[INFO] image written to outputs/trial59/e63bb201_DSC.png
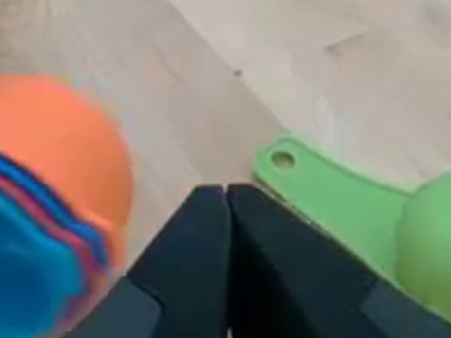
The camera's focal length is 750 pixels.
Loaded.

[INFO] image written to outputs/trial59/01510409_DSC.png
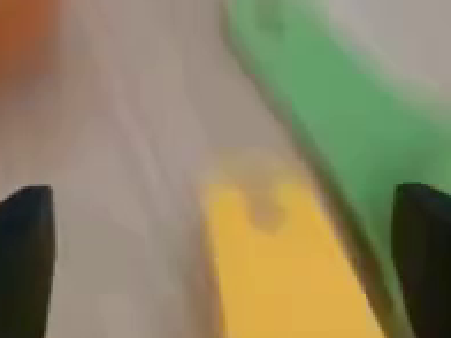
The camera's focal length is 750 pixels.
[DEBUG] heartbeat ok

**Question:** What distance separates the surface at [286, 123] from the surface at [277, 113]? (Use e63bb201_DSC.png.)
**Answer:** That's roughly 0.8 centimeters.

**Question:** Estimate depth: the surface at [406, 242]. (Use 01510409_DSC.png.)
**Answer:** The surface at [406, 242] sits about 10.6 centimeters away.

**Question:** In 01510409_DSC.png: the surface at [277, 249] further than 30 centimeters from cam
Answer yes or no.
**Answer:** No

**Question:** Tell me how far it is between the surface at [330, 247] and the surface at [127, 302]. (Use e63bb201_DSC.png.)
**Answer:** Looks like 2.6 centimeters.

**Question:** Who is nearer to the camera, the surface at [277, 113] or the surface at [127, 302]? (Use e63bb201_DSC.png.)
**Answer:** It looks like the surface at [127, 302] is nearer.

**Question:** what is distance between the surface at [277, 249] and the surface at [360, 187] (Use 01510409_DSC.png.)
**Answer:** About 4.3 centimeters apart.

